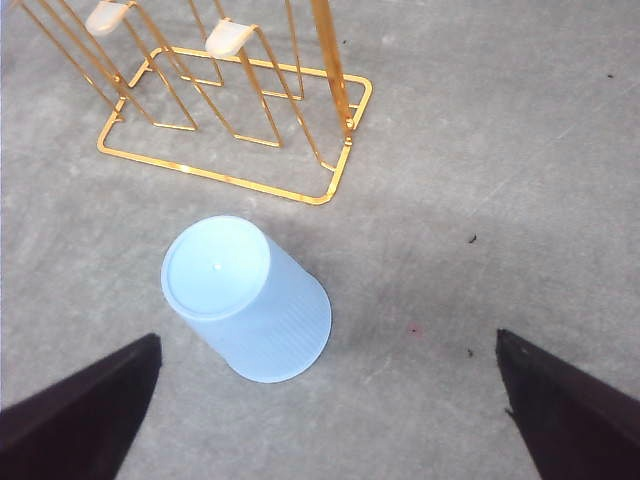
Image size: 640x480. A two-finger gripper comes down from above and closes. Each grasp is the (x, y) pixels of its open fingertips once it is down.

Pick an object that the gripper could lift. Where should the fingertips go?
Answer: [[190, 354], [299, 242]]

